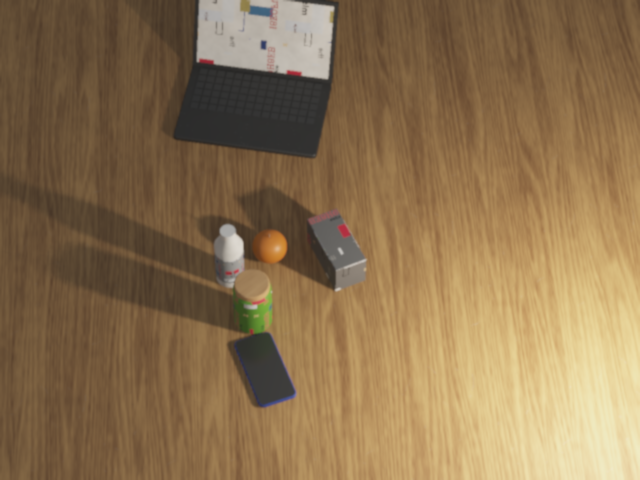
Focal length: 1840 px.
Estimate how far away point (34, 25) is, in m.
4.013
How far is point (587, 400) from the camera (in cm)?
346.4
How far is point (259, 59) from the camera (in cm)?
390.2
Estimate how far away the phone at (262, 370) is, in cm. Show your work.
Real span: about 7.5 cm
Edge pixels: (247, 377), (283, 362)
Apparent span = sqrt((283 - 247)^2 + (377 - 362)^2) = 39 px
Distance from the camera = focal length * real span / apparent span = 1840 * 7.5 / 39 = 353.8 cm
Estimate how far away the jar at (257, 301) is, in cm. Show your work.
Real span: about 7.2 cm
Edge pixels: (233, 301), (271, 301)
Apparent span = 271 - 233 = 38 px
Distance from the camera = focal length * real span / apparent span = 1840 * 7.2 / 38 = 348.6 cm
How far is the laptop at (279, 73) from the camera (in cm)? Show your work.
Real span: about 29.8 cm
Edge pixels: (193, 62), (331, 81)
Apparent span = sqrt((331 - 193)^2 + (81 - 62)^2) = 139 px
Distance from the camera = focal length * real span / apparent span = 1840 * 29.8 / 139 = 394.5 cm
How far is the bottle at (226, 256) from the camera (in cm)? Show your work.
Real span: about 5.4 cm
Edge pixels: (215, 257), (243, 255)
Apparent span = sqrt((243 - 215)^2 + (257 - 255)^2) = 28 px
Distance from the camera = focal length * real span / apparent span = 1840 * 5.4 / 28 = 354.9 cm
